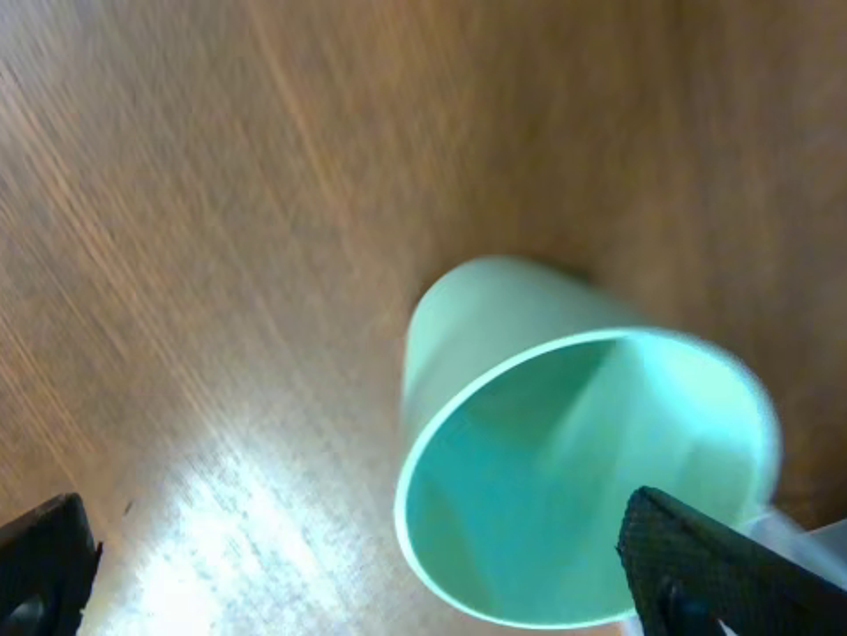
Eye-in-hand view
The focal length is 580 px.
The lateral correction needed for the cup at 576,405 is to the right.
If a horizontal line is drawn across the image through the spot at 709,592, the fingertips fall above it.
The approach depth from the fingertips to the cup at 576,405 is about 3.1 inches.
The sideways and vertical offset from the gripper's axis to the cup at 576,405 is 2.6 inches to the right and 1.2 inches down.
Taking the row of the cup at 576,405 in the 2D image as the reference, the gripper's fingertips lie below it.
